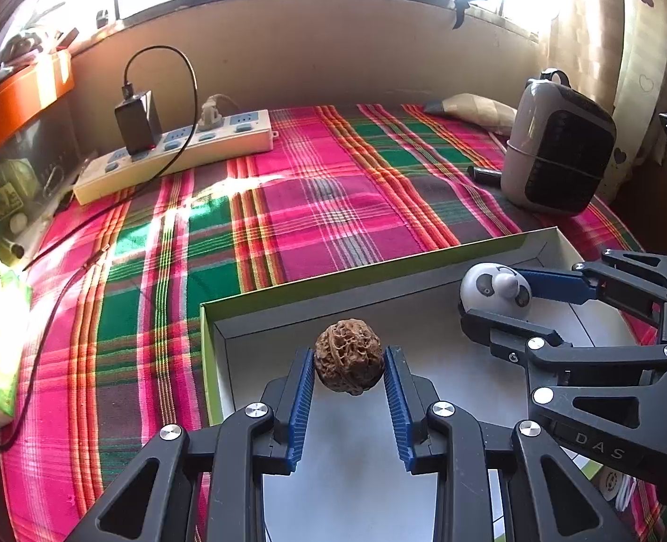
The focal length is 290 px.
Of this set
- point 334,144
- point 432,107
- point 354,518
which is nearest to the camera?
point 354,518

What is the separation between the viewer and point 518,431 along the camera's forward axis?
5.8 cm

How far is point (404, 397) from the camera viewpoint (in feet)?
0.266

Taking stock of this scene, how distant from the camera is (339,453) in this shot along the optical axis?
11.5 cm

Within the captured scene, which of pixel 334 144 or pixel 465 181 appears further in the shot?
pixel 334 144

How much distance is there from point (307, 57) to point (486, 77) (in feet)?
1.181

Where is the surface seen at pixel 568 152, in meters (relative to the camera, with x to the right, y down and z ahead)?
(0.206, -0.108, 0.178)

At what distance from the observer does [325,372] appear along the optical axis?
0.108 meters

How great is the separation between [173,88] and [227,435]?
0.498 metres

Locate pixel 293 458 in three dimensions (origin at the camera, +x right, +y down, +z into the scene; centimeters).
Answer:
(-1.1, 5.0, 6.5)

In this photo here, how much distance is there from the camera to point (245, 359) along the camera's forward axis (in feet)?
0.472

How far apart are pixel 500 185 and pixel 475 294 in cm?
18.4

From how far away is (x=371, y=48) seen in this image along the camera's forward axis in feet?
1.243

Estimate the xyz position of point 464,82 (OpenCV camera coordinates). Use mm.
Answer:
(250, -376, 440)

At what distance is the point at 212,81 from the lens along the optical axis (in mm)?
363

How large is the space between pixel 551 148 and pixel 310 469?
0.288 metres

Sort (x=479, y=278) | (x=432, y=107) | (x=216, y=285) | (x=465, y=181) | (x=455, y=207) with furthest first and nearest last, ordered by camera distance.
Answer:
(x=432, y=107), (x=465, y=181), (x=455, y=207), (x=216, y=285), (x=479, y=278)

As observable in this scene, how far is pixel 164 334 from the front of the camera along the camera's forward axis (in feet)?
0.496

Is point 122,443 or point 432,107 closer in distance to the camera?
point 122,443

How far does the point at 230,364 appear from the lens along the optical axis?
5.56 inches

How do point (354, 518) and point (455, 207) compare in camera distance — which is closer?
point (354, 518)

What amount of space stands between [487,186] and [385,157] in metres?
0.111

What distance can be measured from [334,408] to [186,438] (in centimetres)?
8.1
